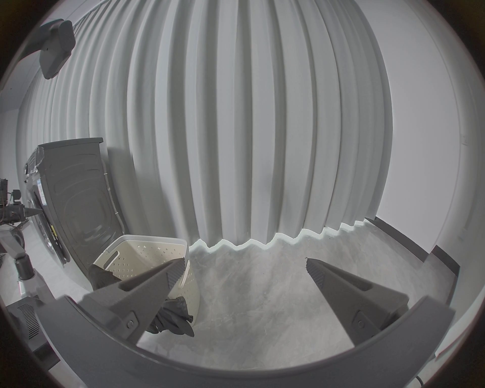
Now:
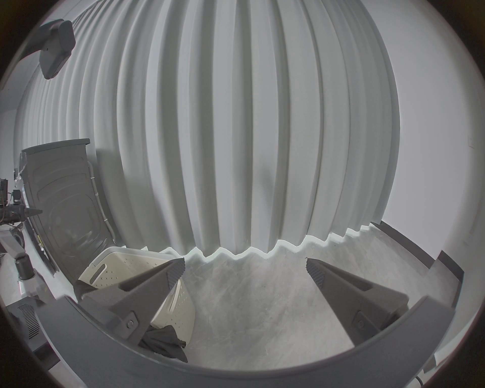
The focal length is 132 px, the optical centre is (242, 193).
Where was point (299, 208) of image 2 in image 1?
[294, 203]
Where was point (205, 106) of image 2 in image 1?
[210, 111]
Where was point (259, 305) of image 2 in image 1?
[258, 290]
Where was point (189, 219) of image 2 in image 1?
[194, 213]
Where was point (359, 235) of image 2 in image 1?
[353, 230]
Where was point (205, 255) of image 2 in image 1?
[209, 245]
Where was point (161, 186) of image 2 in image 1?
[170, 181]
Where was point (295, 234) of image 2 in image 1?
[292, 227]
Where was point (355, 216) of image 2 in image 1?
[349, 211]
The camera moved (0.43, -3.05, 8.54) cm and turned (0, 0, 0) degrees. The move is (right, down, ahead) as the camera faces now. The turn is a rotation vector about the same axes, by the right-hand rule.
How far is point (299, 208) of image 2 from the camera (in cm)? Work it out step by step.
In image 1: (294, 203)
Lens distortion: small
With the camera's turn undone = (294, 203) rotated by (0, 0, 0) degrees = (294, 203)
Parallax in x = 294 - 299 = -5 px, too small to triangulate
Depth by eye ≈ 78.7 cm
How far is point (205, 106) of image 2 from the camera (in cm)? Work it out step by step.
In image 1: (210, 111)
Lens distortion: too large to triangulate
Depth by eye ≈ 56.8 cm
